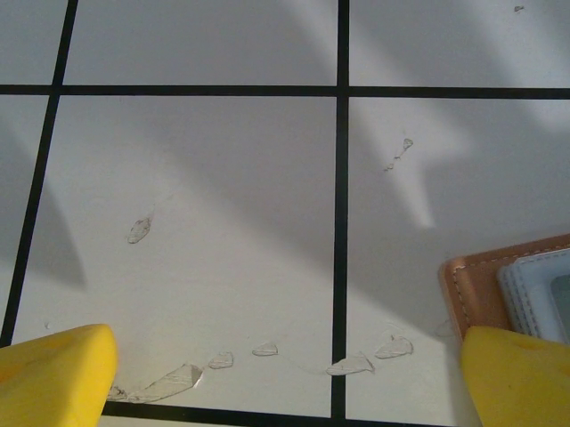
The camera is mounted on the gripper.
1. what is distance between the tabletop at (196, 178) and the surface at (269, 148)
2.5 cm
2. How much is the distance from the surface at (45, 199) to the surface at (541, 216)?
15.4 cm
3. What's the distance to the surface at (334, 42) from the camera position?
11.9 cm
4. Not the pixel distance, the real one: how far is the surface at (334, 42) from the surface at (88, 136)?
8.9 cm
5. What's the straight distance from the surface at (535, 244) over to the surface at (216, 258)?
9.3 cm
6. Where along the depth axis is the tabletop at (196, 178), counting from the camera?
11.2 cm
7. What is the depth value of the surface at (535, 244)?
10.0 cm
